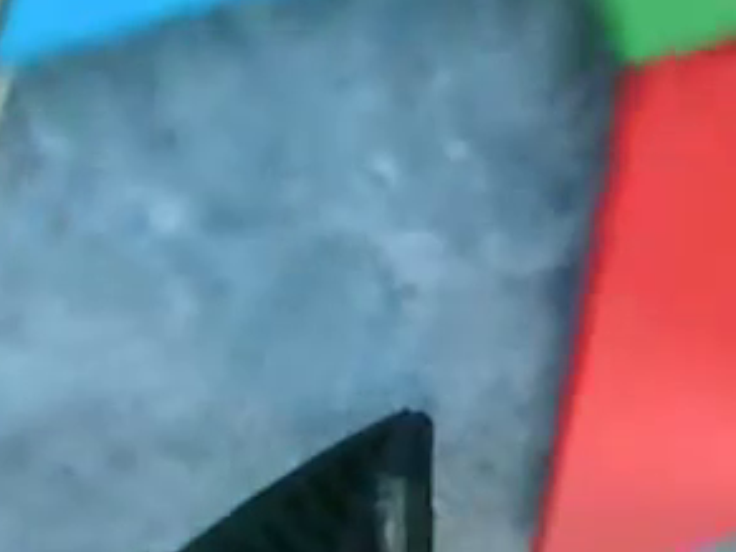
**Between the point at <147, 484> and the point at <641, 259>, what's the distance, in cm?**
6.4 cm

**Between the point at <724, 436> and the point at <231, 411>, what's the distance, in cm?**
5.0 cm

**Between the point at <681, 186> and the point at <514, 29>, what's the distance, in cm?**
1.9 cm

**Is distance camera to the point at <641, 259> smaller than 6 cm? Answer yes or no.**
no

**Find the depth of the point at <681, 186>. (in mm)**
86 mm

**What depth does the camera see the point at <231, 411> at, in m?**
0.120 m

